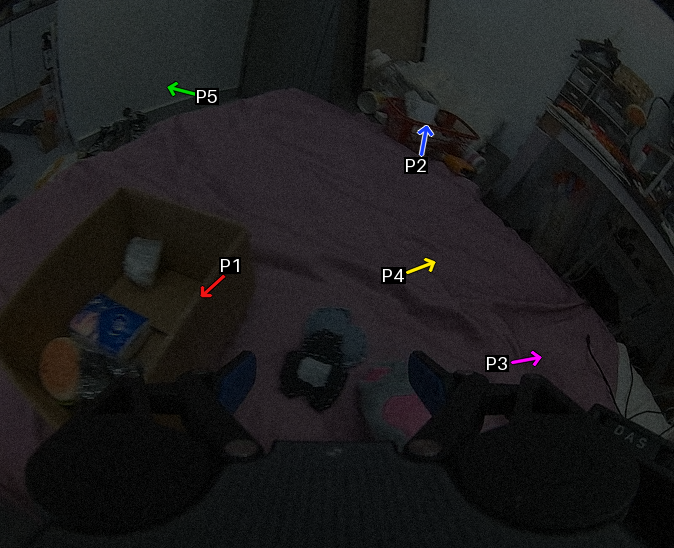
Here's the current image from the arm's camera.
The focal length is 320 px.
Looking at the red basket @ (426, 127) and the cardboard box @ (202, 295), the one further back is the red basket.
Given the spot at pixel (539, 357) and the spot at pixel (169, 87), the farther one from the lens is the spot at pixel (169, 87).
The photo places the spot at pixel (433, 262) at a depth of 396mm.
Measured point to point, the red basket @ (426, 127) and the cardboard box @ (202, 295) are 542mm apart.
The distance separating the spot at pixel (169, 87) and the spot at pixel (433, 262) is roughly 1452mm.
